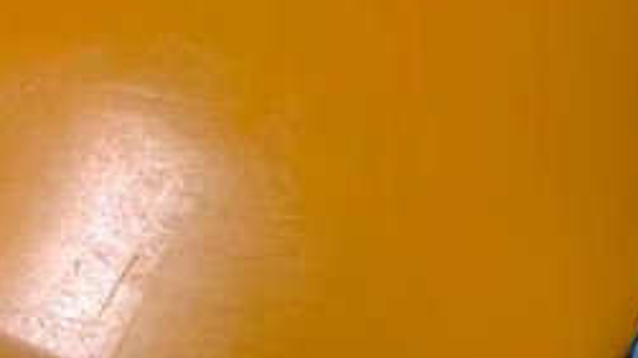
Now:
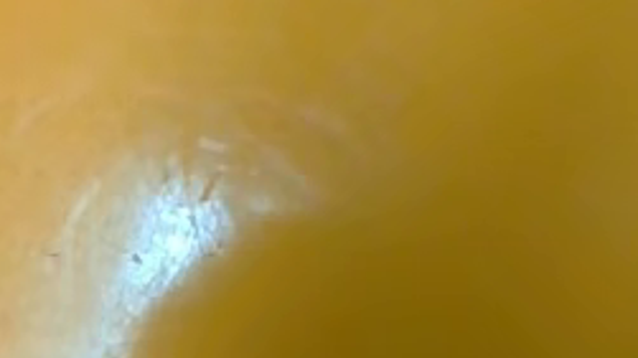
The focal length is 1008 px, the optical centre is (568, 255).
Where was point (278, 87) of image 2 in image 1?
[424, 71]
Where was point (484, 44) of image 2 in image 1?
[515, 72]
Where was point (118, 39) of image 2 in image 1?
[362, 36]
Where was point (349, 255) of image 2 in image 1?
[435, 150]
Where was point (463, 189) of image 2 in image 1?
[492, 131]
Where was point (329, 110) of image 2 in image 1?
[443, 85]
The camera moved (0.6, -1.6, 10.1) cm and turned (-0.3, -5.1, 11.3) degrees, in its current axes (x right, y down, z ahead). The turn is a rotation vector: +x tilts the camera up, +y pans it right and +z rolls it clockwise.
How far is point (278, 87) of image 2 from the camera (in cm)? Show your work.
Same point in image 1: (424, 71)
Lens distortion: small
With the camera's turn undone = (424, 71) rotated by (0.3, 5.1, -11.3) degrees = (481, 90)
Shift in x = 481 - 278 = 203 px
Pixels from centre = 481 - 568 = -87 px
Depth = (focal length * move right - pixels from centre * move ahead) / shift = (1008 * 0.6 - (-87) * 10.1) / 203 = (604.8 - (-878.7)) / 203 = 1483.5 / 203 = 7.3 cm
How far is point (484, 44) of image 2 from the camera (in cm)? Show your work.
Same point in image 1: (515, 72)
Lens distortion: small
With the camera's turn undone = (515, 72) rotated by (0.3, 5.1, -11.3) degrees = (569, 72)
Shift in x = 569 - 484 = 85 px
Pixels from centre = 569 - 568 = 1 px
Depth = (focal length * move right - pixels from centre * move ahead) / shift = (1008 * 0.6 - 1 * 10.1) / 85 = (604.8 - 10.1) / 85 = 594.7 / 85 = 7.0 cm
